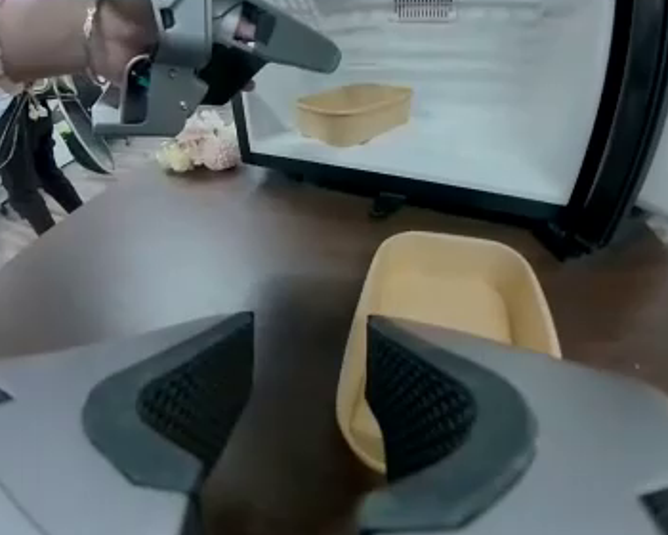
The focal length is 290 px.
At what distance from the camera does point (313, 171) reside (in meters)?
0.340

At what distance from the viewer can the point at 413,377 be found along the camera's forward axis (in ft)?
0.303

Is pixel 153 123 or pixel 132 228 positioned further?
pixel 132 228

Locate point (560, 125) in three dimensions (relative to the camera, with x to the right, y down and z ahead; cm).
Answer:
(24.5, -13.3, 23.8)

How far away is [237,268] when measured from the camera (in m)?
0.273

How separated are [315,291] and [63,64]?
0.802ft

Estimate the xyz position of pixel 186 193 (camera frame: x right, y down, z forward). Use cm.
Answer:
(-21.2, -9.6, 37.2)

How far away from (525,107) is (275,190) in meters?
0.388

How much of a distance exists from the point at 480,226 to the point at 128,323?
35.8 cm

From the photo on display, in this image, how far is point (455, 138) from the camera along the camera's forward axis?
335 mm

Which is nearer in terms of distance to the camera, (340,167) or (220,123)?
(340,167)

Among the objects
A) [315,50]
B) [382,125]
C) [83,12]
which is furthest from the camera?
[382,125]

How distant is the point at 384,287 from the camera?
0.240 meters

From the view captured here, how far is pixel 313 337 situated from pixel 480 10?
0.463 m

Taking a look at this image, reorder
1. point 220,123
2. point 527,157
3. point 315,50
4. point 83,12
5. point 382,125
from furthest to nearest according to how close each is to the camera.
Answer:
point 220,123 → point 382,125 → point 527,157 → point 315,50 → point 83,12

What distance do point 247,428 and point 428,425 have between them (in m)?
0.131

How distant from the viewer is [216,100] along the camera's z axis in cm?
18.1

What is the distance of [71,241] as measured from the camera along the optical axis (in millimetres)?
293

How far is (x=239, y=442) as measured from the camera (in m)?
0.169

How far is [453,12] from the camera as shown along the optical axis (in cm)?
29.3

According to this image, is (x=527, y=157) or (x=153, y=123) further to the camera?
(x=527, y=157)

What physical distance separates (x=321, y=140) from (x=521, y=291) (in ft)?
0.906

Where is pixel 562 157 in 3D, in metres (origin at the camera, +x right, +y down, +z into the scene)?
(0.236, -0.096, 0.239)
